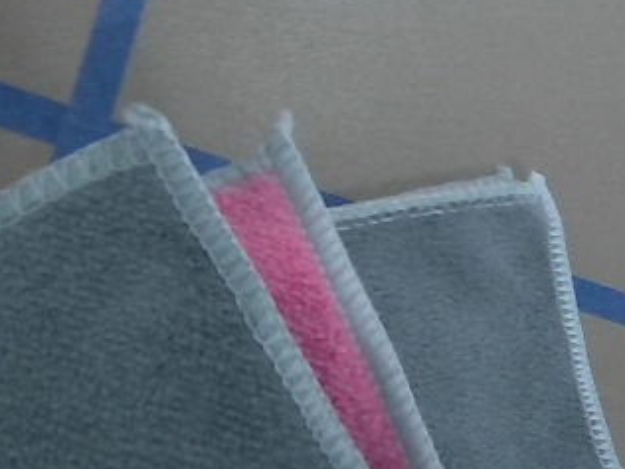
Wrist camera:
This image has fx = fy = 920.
Input: Need depth of the point at (303, 113) from the camera. (Unit: cm) Leave out the unit.
Output: 24.5
Input: Is the point at (232, 418) less than 33 centimeters out from the lens?
Output: yep
Input: What's the distance to the point at (139, 335) from the camera position? (Unit: cm) Leave out the unit.
Output: 18.3
Input: is the point at (303, 246) nearer to camera compared to the point at (398, 200)
Output: yep
Input: Which has the lower depth value, the point at (117, 228) or the point at (475, 220)?
Output: point at (117, 228)
Input: What's the as-the-crow-flies distance from the point at (232, 418) to the point at (303, 113)? (Unit: cm) Leave out the unit.
Output: 9.5
Input: Taking depth into account, what's the distance between the point at (117, 228) and the point at (398, 200)? (Unit: cm) Leave out the unit.
Output: 8.7
Input: what is distance between the point at (475, 220) and the point at (303, 246)
(Unit: cm) Leave out the unit.
Output: 6.6
